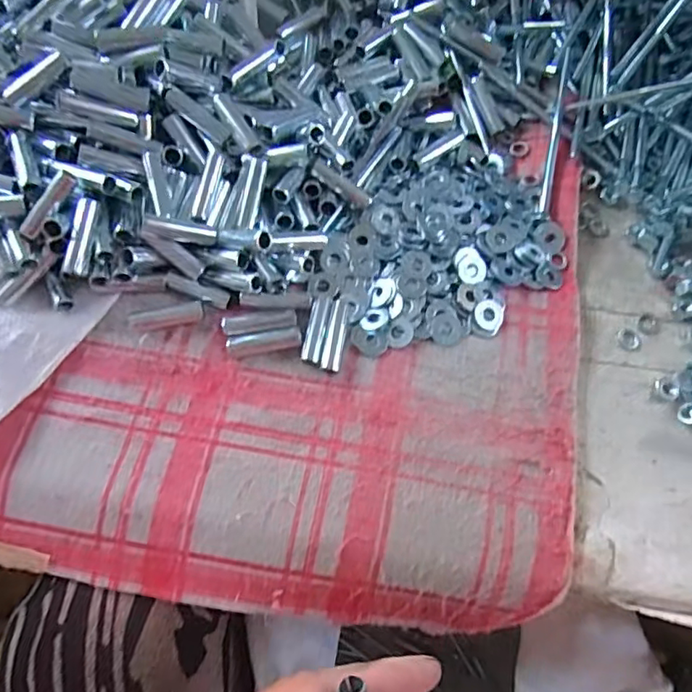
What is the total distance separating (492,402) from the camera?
1.080 ft

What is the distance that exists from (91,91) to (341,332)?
197mm

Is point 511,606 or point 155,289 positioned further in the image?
point 155,289

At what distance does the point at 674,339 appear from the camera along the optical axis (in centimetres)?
35.3

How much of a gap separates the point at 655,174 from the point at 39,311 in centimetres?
40.8

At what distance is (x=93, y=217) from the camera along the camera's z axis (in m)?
0.319

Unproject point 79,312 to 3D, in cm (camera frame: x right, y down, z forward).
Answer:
(-15.6, -2.0, 33.5)

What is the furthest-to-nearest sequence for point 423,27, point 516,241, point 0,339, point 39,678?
point 423,27, point 516,241, point 0,339, point 39,678

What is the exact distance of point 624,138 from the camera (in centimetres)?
39.9

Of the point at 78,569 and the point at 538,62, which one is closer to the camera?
the point at 78,569

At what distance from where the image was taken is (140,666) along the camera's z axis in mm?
291

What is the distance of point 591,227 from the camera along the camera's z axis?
0.385 metres

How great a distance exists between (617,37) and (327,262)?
0.308m

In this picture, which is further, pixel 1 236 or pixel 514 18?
pixel 514 18

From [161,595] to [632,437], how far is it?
274 millimetres

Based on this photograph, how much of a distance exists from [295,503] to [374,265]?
0.151 m

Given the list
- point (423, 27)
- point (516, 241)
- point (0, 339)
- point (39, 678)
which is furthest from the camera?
point (423, 27)

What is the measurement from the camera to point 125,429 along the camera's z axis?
31.2 cm

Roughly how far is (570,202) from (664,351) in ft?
0.366

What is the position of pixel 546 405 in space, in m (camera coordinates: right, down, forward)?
(0.115, 0.034, 0.329)

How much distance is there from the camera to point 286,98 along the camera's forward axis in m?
0.372

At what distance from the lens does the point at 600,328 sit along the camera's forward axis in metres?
0.356

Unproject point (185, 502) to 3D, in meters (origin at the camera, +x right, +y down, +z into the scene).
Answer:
(-0.084, 0.082, 0.299)
